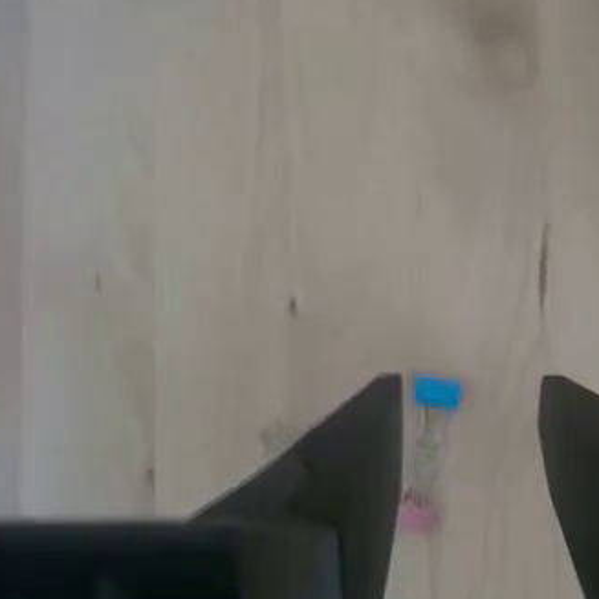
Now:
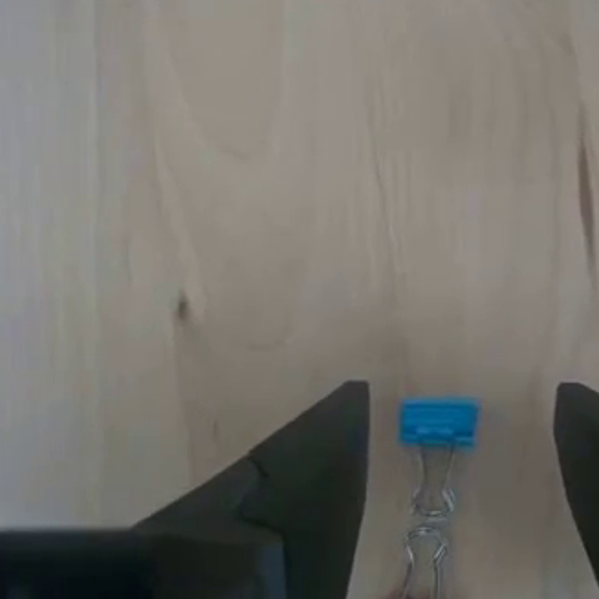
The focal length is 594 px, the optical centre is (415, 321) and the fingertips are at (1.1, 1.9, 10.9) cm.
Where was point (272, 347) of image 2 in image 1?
[344, 335]
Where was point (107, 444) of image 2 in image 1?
[240, 384]
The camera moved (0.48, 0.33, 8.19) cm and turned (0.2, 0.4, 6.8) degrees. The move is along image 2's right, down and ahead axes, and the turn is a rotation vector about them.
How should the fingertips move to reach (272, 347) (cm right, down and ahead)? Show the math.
Same point in image 1: (344, 335)
Lens distortion: small
With the camera's turn undone = (344, 335) rotated by (-0.2, -0.4, -6.8) degrees = (342, 346)
Disparity in x = 342 - 272 = 70 px
Pixels from centre = 342 - 415 = -73 px
Depth = (focal length * move right - pixels from centre * move ahead) / disparity = (594 * 0.48 - (-73) * 8.19) / 70 = (285.12 - (-597.87)) / 70 = 882.99 / 70 = 12.6 cm
Right of the camera = (x - centre x) * depth / focal length = (272 - 415) * 12.6 / 594 = -3.0 cm
Down from the camera = (y - centre y) * depth / focal length = (347 - 321) * 12.6 / 594 = 0.6 cm
Offset = (right, down, depth) - fingertips = (-3.0, 0.6, 12.6) - (1.1, 1.9, 10.9) = (-4.1, -1.3, 1.7) cm
Between the fingers? no
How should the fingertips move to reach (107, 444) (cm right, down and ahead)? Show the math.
Same point in image 1: (240, 384)
Lens distortion: small
With the camera's turn undone = (240, 384) rotated by (-0.2, -0.4, -6.8) degrees = (244, 407)
Disparity in x = 244 - 107 = 137 px
Pixels from centre = 244 - 415 = -171 px
Depth = (focal length * move right - pixels from centre * move ahead) / disparity = (594 * 0.48 - (-171) * 8.19) / 137 = (285.12 - (-1400.49)) / 137 = 1685.61 / 137 = 12.3 cm
Right of the camera = (x - centre x) * depth / focal length = (107 - 415) * 12.3 / 594 = -6.4 cm
Down from the camera = (y - centre y) * depth / focal length = (444 - 321) * 12.3 / 594 = 2.5 cm
Offset = (right, down, depth) - fingertips = (-6.4, 2.5, 12.3) - (1.1, 1.9, 10.9) = (-7.5, 0.6, 1.4) cm
Between the fingers? no
